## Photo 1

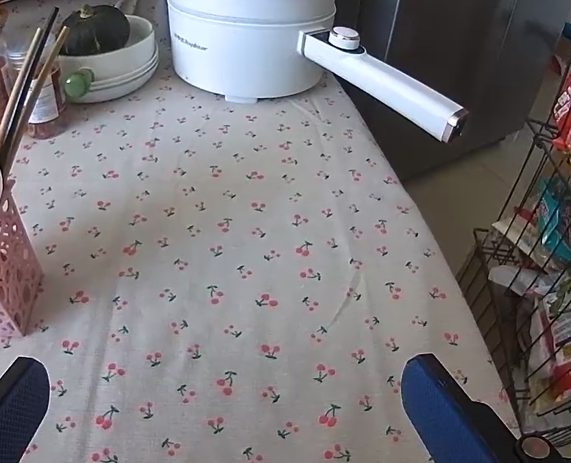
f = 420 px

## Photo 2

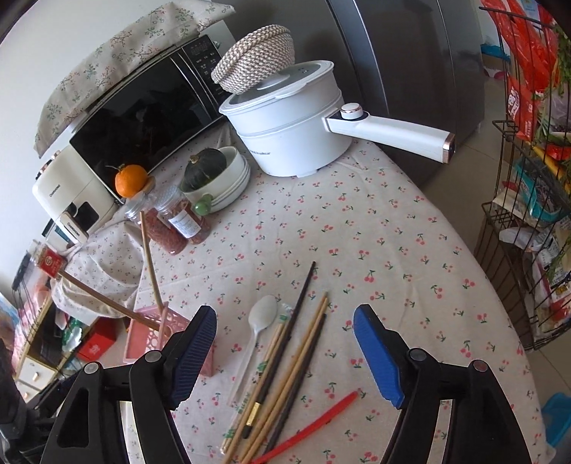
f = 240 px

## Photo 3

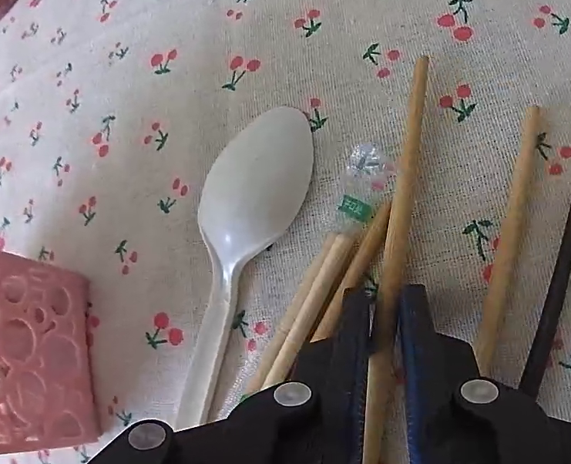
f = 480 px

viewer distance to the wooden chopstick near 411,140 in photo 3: 13.3 cm
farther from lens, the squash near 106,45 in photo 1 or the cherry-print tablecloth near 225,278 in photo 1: the squash
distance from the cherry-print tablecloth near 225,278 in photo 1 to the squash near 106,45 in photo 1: 34.3 cm
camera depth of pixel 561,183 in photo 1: 37.7 cm
